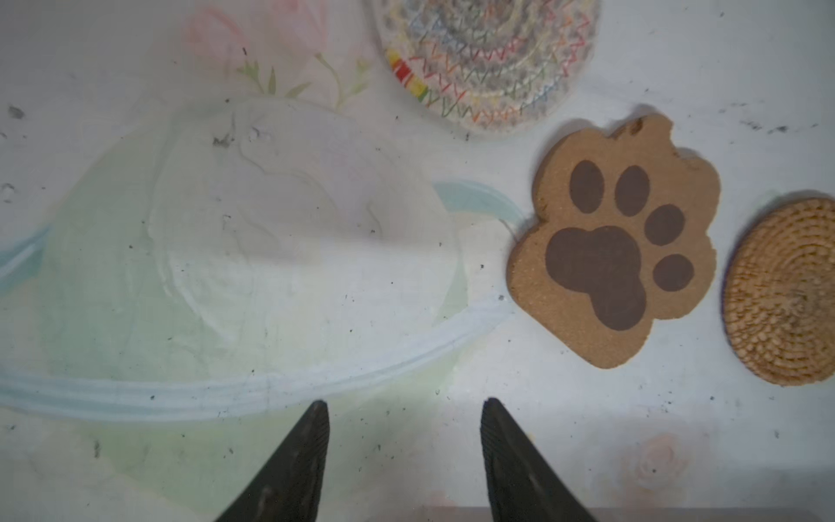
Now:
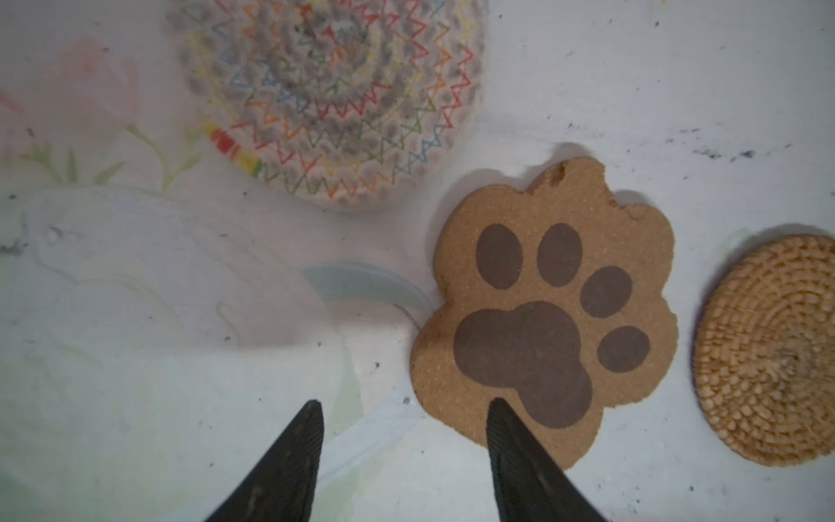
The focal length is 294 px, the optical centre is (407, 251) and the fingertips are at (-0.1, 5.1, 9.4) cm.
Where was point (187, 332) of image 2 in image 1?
[343, 222]
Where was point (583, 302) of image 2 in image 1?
[646, 231]
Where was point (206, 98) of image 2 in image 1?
[394, 34]
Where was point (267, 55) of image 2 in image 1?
[439, 6]
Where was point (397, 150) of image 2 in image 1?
[525, 90]
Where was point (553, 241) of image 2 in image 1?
[628, 179]
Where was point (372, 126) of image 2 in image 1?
[509, 70]
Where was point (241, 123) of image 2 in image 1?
[415, 57]
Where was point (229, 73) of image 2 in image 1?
[411, 16]
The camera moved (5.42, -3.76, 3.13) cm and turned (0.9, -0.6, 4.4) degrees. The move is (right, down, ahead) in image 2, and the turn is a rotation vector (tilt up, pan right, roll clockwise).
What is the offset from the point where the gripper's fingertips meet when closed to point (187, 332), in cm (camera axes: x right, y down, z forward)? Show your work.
Match in image 1: (343, 222)
Lens distortion: small
With the camera's turn undone = (343, 222) rotated by (-0.9, 0.6, -4.4) degrees = (344, 232)
Disparity in x = 344 - 187 = 157 px
Pixels from centre = 344 - 407 = -63 px
Depth = (focal length * move right - pixels from centre * move ahead) / disparity = (294 * 5.42 - (-63) * 3.13) / 157 = (1593.48 - (-197.19)) / 157 = 1790.67 / 157 = 11.4 cm
Right of the camera: about -8.5 cm
Down from the camera: about 2.9 cm
From the fingertips = (right, down, depth) - fingertips = (-8.5, 2.9, 11.4) - (-0.1, 5.1, 9.4) = (-8.4, -2.2, 2.0) cm
Between the fingers? no
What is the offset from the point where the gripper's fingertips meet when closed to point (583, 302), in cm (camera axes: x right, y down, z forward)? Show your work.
Match in image 1: (646, 231)
Lens distortion: small
With the camera's turn undone = (646, 231) rotated by (-0.9, 0.6, -4.4) degrees = (649, 217)
Disparity in y = 217 - 302 = -85 px
Pixels from centre = 217 - 251 = -34 px
Depth = (focal length * move down - pixels from centre * move ahead) / disparity = (294 * (-3.76) - (-34) * 3.13) / (-85) = (-1105.44 - (-106.42)) / (-85) = -999.02 / (-85) = 11.8 cm
Right of the camera: about 7.1 cm
Down from the camera: about 1.9 cm
From the fingertips = (right, down, depth) - fingertips = (7.1, 1.9, 11.8) - (-0.1, 5.1, 9.4) = (7.2, -3.2, 2.4) cm
Between the fingers? no
